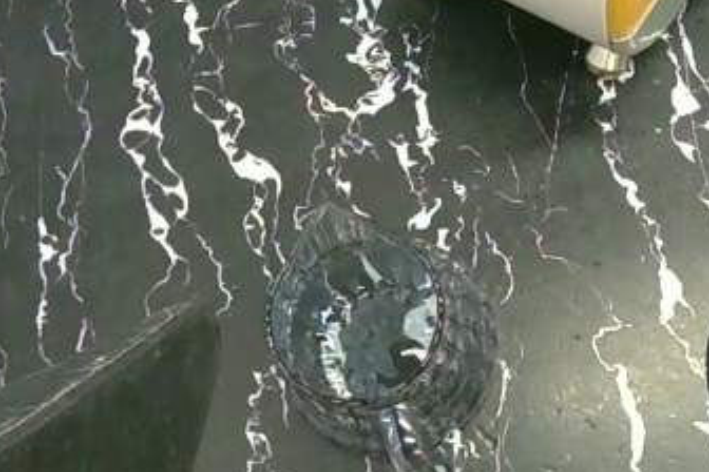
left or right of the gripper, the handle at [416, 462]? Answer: Left.
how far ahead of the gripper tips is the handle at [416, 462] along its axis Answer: 6.0 cm.
